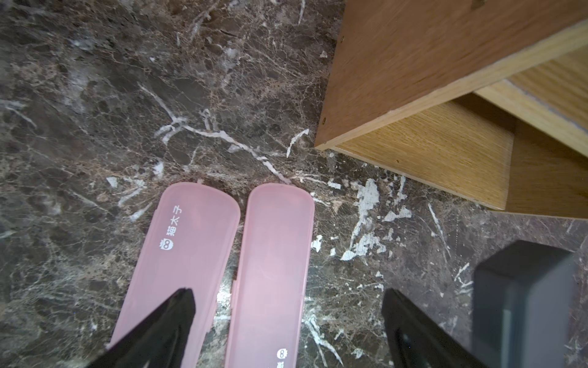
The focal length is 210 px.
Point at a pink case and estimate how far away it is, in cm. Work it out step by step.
Position in the image: (270, 282)
Opposite edges: (237, 274), (305, 282)
Span in the image = sqrt((305 - 237)^2 + (282 - 274)^2) = 68 px
Physical span: about 7.3 cm
Depth = focal length * physical span / span in the image = 210 * 7.3 / 68 = 22.5 cm
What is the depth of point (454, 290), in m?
0.304
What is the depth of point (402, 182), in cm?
28.2
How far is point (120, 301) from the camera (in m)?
0.191
